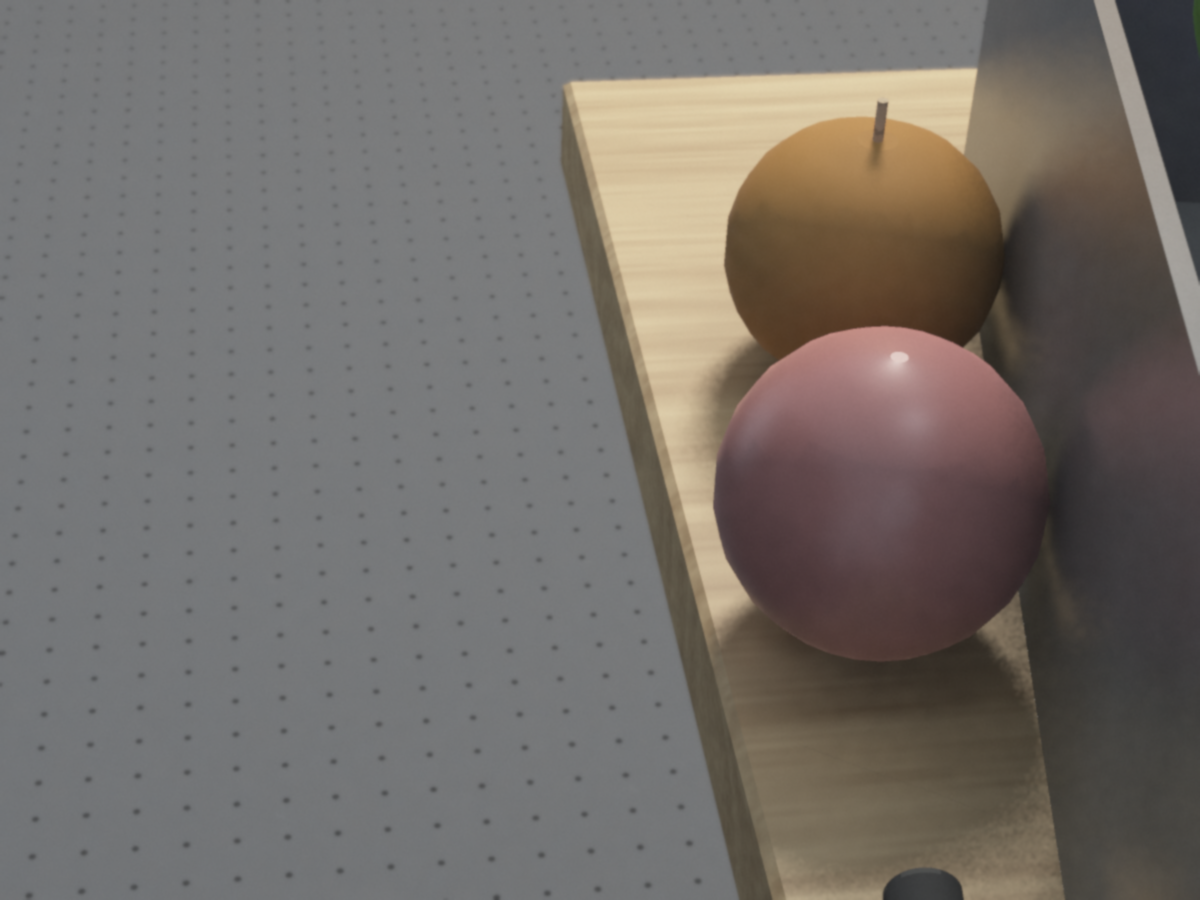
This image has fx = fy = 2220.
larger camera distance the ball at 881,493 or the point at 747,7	The point at 747,7
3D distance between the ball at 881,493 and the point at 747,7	1.874 metres
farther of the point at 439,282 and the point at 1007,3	The point at 439,282
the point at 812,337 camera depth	0.501 metres
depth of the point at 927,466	0.412 metres
